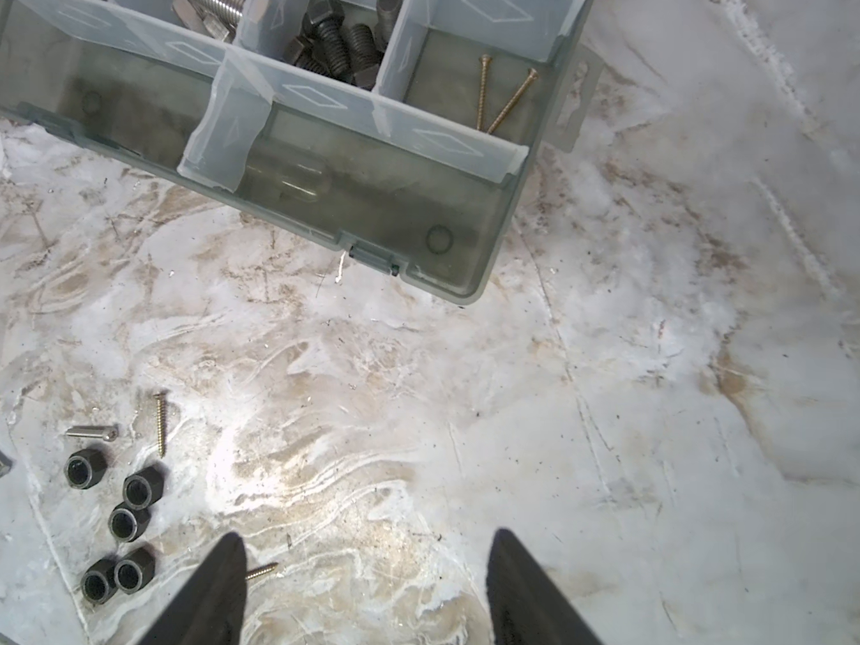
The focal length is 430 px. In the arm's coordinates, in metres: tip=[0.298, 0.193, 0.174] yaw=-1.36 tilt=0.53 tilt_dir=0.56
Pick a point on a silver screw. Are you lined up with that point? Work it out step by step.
Silver screw: at (0, 467)
Going straight down, the gripper lands at: (415, 412)
Gap right in the picture ≈ -0.282 m
Gap up in the picture ≈ -0.044 m
Picture right, in the arm's axes = (cos(yaw), sin(yaw)) = (cos(-1.36), sin(-1.36)) = (0.209, -0.978)
Picture up, in the arm's axes = (-sin(yaw), cos(yaw)) = (0.978, 0.209)
Move = gap right · picture right + gap up · picture up = -0.282 · (0.209, -0.978) + (-0.044) · (0.978, 0.209) = (-0.102, 0.267) m
Goal = tip + move = (0.298, 0.193) + (-0.102, 0.267) = (0.196, 0.460) m
Distance to move = √((-0.102)² + 0.267²) = 0.286 m
Lined up (within 0.02 m)? 0.286 ≥ 0.02, so no
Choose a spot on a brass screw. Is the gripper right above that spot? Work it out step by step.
Brass screw: at (532, 76)
Going straight down, the gripper lands at: (415, 412)
Gap right in the picture ≈ 0.064 m
Gap up in the picture ≈ 0.171 m
Picture right, in the arm's axes = (cos(yaw), sin(yaw)) = (cos(-1.36), sin(-1.36)) = (0.209, -0.978)
Picture up, in the arm's axes = (-sin(yaw), cos(yaw)) = (0.978, 0.209)
Move = gap right · picture right + gap up · picture up = 0.064 · (0.209, -0.978) + 0.171 · (0.978, 0.209) = (0.181, -0.027) m
Goal = tip + move = (0.298, 0.193) + (0.181, -0.027) = (0.479, 0.166) m
Distance to move = √(0.181² + (-0.027)²) = 0.183 m
Lined up (within 0.02 m)? 0.183 ≥ 0.02, so no
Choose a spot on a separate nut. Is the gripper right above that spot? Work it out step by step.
Separate nut: at (136, 569)
Going straight down, the gripper lands at: (415, 412)
Gap right in the picture ≈ -0.174 m
Gap up in the picture ≈ -0.095 m
Picture right, in the arm's axes = (cos(yaw), sin(yaw)) = (cos(-1.36), sin(-1.36)) = (0.209, -0.978)
Picture up, in the arm's axes = (-sin(yaw), cos(yaw)) = (0.978, 0.209)
Move = gap right · picture right + gap up · picture up = -0.174 · (0.209, -0.978) + (-0.095) · (0.978, 0.209) = (-0.129, 0.150) m
Goal = tip + move = (0.298, 0.193) + (-0.129, 0.150) = (0.169, 0.343) m
Distance to move = √((-0.129)² + 0.150²) = 0.198 m
Lined up (within 0.02 m)? 0.198 ≥ 0.02, so no
